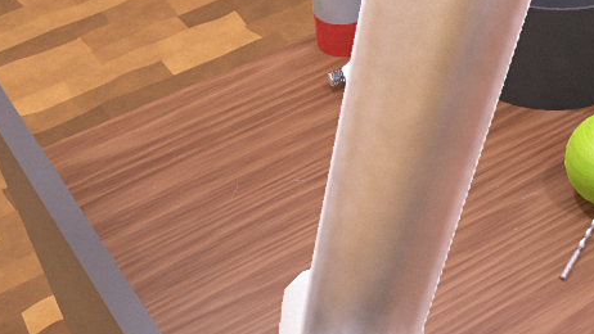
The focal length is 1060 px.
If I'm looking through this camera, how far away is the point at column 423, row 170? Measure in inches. 19.8 in
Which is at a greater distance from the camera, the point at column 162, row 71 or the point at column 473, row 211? the point at column 162, row 71
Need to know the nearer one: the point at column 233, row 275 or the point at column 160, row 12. the point at column 233, row 275
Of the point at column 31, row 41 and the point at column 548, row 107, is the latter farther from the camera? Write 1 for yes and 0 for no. 0
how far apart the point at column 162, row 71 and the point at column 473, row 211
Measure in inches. 50.2 in
